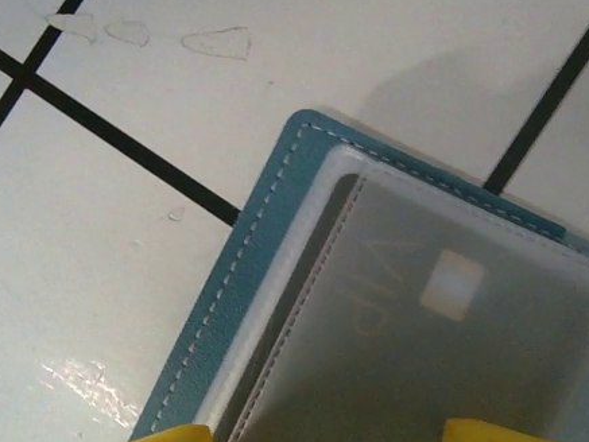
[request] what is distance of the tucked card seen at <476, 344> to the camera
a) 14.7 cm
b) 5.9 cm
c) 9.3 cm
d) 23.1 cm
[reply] c) 9.3 cm
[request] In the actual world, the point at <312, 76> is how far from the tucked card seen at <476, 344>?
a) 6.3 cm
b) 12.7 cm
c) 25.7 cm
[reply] a) 6.3 cm
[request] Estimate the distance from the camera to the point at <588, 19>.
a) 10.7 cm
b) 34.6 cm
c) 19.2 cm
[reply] a) 10.7 cm
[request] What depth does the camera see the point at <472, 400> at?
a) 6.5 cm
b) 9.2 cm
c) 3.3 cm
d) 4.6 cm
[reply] b) 9.2 cm
